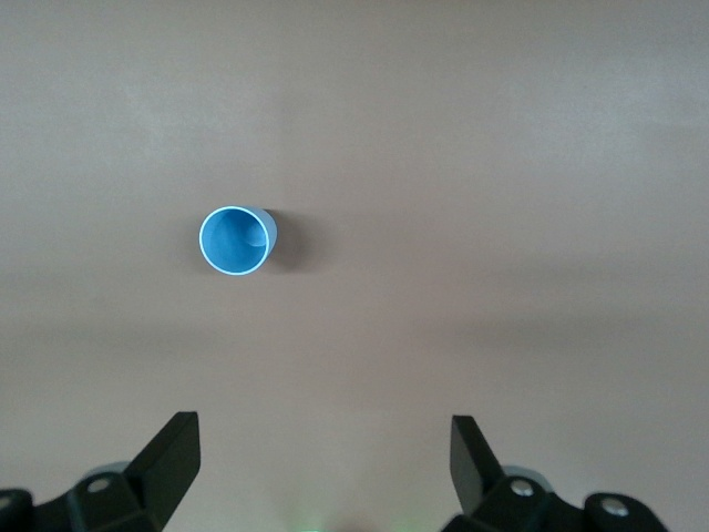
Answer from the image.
Input: Work out how far the spot at pixel column 520, row 172 is from the spot at pixel column 555, row 411.
1) 106 centimetres
2) 61 centimetres
3) 35 centimetres
Output: 3
Input: Please tell me the depth of the spot at pixel column 346, row 227 as seen from the camera.
1) 58 centimetres
2) 15 centimetres
3) 8 centimetres
4) 30 centimetres
Output: 1
Input: What distance is the spot at pixel column 598, row 156 from the camera at?
1) 55 centimetres
2) 29 centimetres
3) 106 centimetres
Output: 1
Input: Along the viewing direction, how far away is the spot at pixel column 496, row 360?
1) 17 centimetres
2) 32 centimetres
3) 9 centimetres
4) 61 centimetres
Output: 4
Input: depth of the spot at pixel column 638, row 415
1) 63 centimetres
2) 38 centimetres
Output: 1
